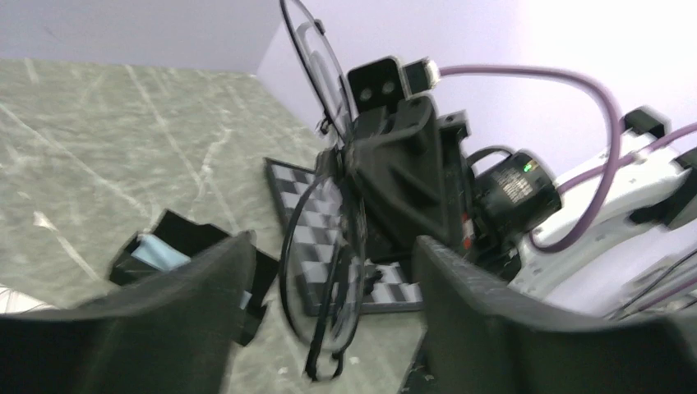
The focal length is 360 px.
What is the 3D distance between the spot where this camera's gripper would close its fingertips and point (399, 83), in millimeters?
152

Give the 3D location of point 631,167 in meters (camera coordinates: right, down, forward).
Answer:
(0.259, -0.029, 0.320)

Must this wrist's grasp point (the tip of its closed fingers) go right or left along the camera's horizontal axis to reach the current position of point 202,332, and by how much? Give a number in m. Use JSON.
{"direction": "left", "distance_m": 0.035}

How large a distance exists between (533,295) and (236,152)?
526 mm

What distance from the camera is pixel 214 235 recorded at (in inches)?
17.17

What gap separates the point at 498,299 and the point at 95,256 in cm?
41.5

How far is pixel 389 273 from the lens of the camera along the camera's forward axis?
597 millimetres

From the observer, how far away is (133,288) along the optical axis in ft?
0.289

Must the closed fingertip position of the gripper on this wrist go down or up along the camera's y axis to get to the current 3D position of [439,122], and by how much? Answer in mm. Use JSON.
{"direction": "up", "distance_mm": 67}

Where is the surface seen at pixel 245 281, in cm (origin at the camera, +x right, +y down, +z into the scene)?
(-4.1, 3.3, 14.1)

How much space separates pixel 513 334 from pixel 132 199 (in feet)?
1.598

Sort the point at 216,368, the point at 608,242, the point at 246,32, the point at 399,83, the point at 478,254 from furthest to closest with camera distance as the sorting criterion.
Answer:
the point at 246,32 → the point at 608,242 → the point at 478,254 → the point at 399,83 → the point at 216,368

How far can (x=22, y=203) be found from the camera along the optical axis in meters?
0.363

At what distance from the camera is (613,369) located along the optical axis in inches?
1.74

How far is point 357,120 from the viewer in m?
0.233

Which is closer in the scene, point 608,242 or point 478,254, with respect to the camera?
point 478,254

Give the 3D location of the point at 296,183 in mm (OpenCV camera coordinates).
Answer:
(-93, -29, 644)

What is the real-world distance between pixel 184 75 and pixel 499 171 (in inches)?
27.02

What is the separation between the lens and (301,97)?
914mm

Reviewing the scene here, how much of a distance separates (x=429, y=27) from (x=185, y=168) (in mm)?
558

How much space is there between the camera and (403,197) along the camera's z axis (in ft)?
0.576

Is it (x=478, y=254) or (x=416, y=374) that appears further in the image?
(x=416, y=374)

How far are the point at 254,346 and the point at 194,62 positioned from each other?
0.632 m

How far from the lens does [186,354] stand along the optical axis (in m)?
0.090

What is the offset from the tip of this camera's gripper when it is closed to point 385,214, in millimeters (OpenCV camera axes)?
(23, -11, 10)

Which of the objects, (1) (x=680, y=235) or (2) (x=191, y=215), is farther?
(1) (x=680, y=235)

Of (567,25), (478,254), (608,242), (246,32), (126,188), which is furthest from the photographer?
(246,32)
